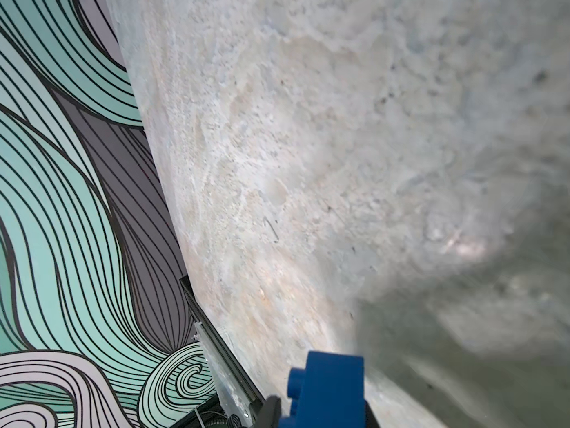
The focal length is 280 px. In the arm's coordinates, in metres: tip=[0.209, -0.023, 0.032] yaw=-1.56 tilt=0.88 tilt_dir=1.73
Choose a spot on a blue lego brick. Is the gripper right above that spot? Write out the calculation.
Blue lego brick: at (333, 382)
Going straight down, the gripper lands at: (363, 361)
Error right in the image ≈ 0.006 m, ignoring height (the point only appears left of the landing spot because of the viewpoint)
Error up in the image ≈ 0.019 m, ignoring height (the point only appears below the landing spot because of the viewpoint)
Image right, in the arm's axes = (cos(yaw), sin(yaw)) = (cos(-1.56), sin(-1.56)) = (0.011, -1.000)
Image up, in the arm's axes = (-sin(yaw), cos(yaw)) = (1.000, 0.011)
Move = error right · image right + error up · image up = 0.006 · (0.011, -1.000) + 0.019 · (1.000, 0.011) = (0.019, -0.006) m
Target = tip + move = (0.209, -0.023) + (0.019, -0.006) = (0.228, -0.029) m
Distance to move = √(0.019² + (-0.006)²) = 0.01992 m
Lined up (within 0.02 m)? 0.01992 < 0.02, so yes
